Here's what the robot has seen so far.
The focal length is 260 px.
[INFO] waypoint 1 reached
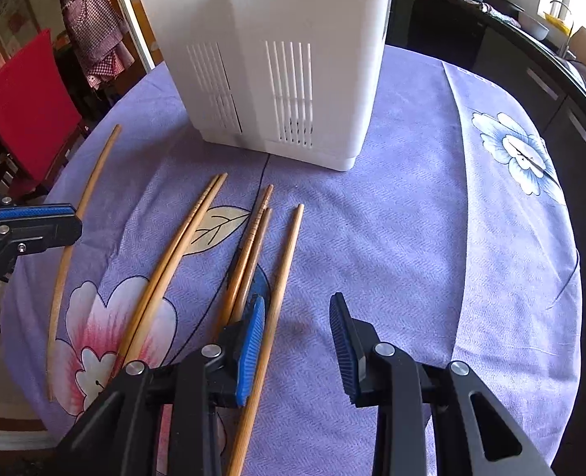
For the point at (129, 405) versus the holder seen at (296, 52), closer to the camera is the point at (129, 405).
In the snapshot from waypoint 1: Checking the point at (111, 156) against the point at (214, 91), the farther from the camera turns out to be the point at (111, 156).
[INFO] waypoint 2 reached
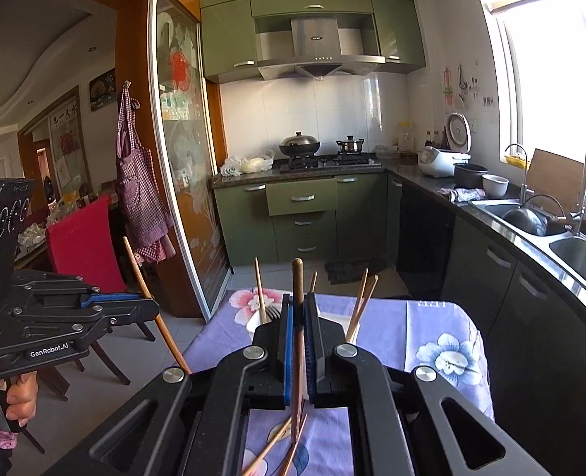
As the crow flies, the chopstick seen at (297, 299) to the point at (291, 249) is 187.7 cm.
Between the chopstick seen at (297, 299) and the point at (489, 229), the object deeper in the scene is the point at (489, 229).
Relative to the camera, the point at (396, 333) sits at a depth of 47.3 cm.
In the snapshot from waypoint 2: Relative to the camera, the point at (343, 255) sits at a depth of 203.1 cm.
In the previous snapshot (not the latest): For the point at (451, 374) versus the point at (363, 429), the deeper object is the point at (363, 429).
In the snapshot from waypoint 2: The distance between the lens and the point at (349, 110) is 206.3 cm.
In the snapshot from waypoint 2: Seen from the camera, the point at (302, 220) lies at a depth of 188.3 cm.
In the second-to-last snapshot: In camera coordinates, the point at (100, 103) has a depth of 152.6 cm.
